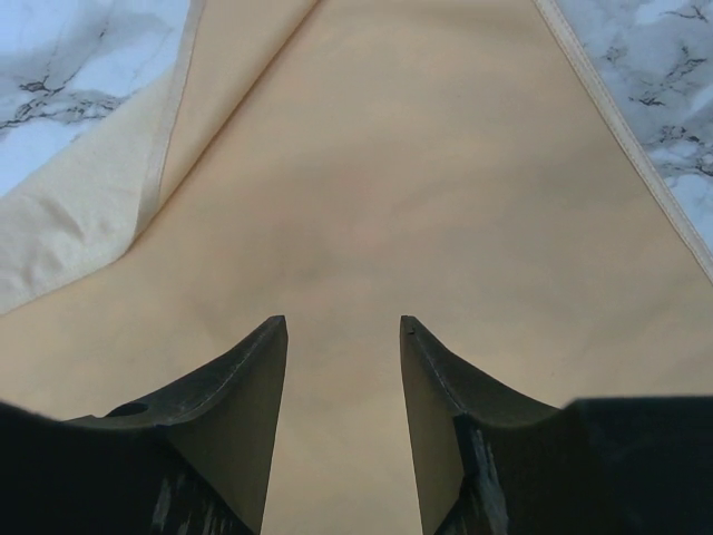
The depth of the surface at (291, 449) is 10.7 inches.
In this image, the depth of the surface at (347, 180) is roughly 9.1 inches.
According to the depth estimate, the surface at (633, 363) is 9.6 inches from the camera.
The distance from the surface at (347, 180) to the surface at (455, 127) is 2.4 inches.
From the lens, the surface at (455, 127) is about 8.7 inches away.
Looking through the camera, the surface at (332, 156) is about 9.0 inches away.
